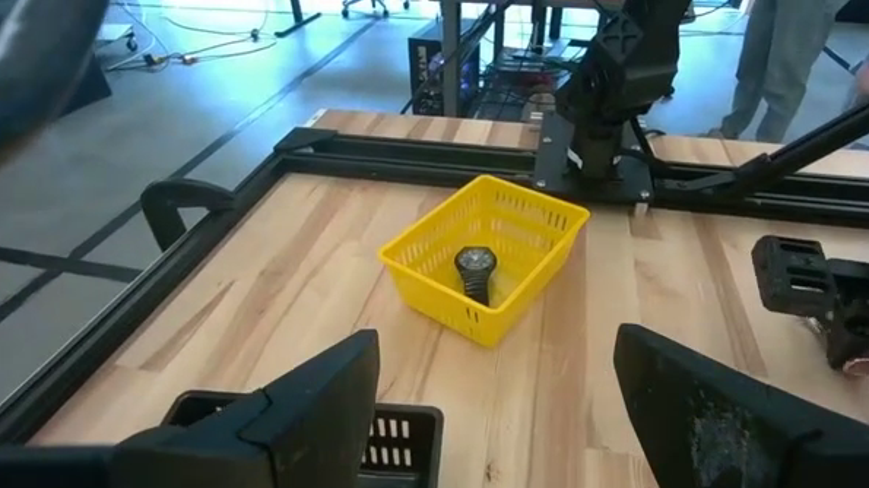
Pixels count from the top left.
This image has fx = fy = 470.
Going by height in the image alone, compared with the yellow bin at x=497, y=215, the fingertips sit lower.
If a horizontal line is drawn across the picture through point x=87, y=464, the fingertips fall above it.
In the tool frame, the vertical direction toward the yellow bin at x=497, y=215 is down.
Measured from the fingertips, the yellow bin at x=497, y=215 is 36.0 centimeters away.
